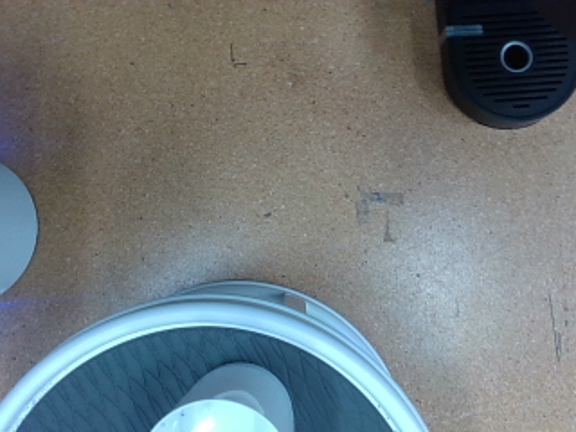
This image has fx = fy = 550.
The image puts the surface at (x=229, y=393) at a depth of 266 mm.
The distance between the lens and the surface at (x=180, y=305) is 328 mm.
The direct distance between the surface at (x=180, y=305) and the surface at (x=229, y=393) works out to 79 mm.
The surface at (x=317, y=306) sits 483 mm from the camera.
Of the surface at (x=47, y=330) and the surface at (x=335, y=395), the camera is closer to the surface at (x=335, y=395).
Judging by eye, the surface at (x=522, y=166) is 513 mm from the camera.
